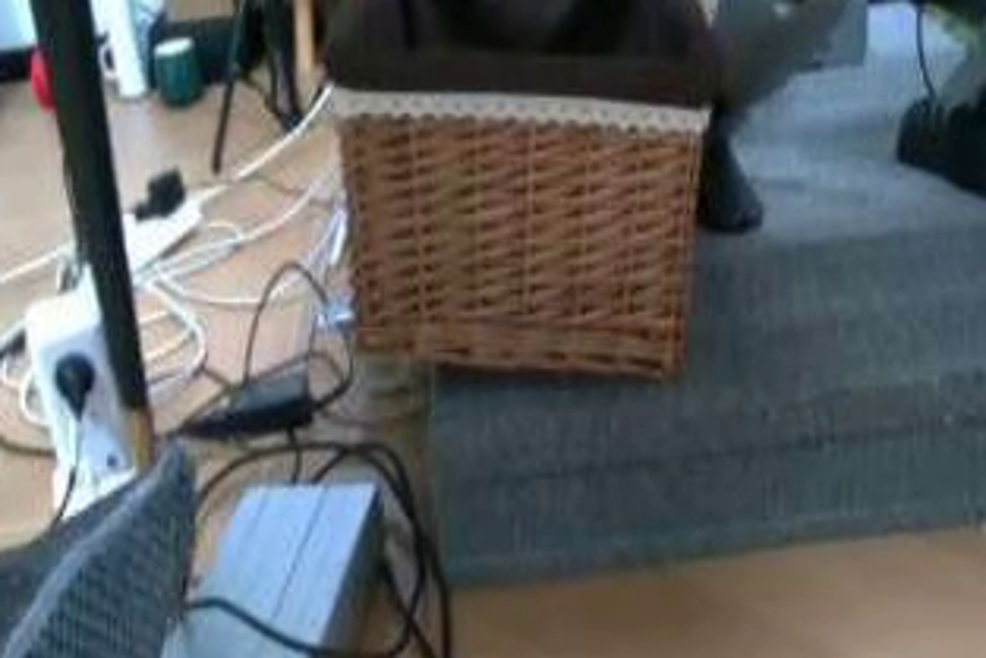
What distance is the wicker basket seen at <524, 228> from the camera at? 33.8 inches
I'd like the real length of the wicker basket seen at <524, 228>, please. 11.1 inches
